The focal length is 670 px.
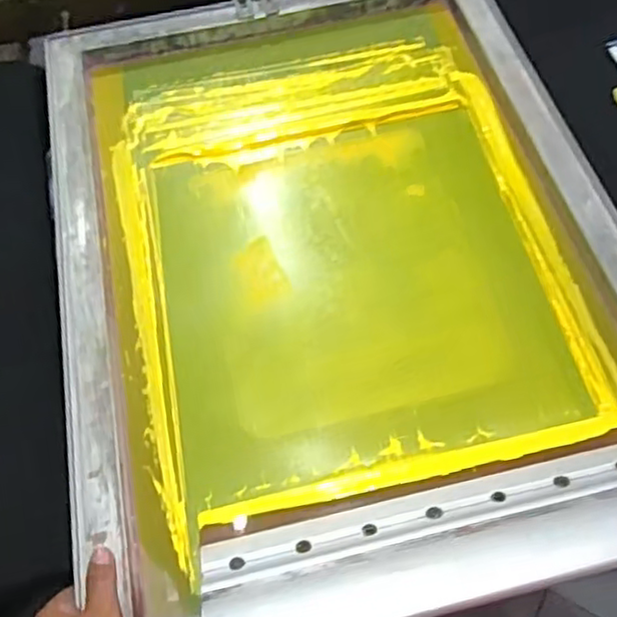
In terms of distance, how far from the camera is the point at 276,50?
0.820 meters

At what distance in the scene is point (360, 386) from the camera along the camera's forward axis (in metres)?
0.583

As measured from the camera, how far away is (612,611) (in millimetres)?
1247

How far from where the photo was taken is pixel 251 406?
0.580 meters

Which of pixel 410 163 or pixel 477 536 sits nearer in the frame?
pixel 477 536

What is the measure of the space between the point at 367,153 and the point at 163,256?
243 millimetres

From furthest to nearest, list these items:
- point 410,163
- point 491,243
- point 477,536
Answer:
point 410,163, point 491,243, point 477,536

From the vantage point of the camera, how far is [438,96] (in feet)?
2.502

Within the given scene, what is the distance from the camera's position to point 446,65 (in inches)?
31.09

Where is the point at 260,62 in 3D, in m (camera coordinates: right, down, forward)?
(-0.055, -0.290, 0.815)

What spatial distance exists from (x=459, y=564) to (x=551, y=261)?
316 mm

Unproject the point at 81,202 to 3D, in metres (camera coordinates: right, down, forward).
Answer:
(-0.227, -0.105, 0.691)

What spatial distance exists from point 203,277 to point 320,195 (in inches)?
5.89

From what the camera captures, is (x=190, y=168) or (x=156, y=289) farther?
(x=190, y=168)

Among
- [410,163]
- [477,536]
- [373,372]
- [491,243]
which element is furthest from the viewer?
[410,163]

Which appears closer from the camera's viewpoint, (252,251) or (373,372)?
(373,372)

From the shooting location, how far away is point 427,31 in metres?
0.825

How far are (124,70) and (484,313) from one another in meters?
0.504

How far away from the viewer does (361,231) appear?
0.676 m

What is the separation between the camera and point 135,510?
0.537 metres

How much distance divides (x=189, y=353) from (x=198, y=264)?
9.8 centimetres

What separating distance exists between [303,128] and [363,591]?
49.9 cm

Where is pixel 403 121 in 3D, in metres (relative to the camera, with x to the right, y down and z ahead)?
(0.105, -0.206, 0.748)
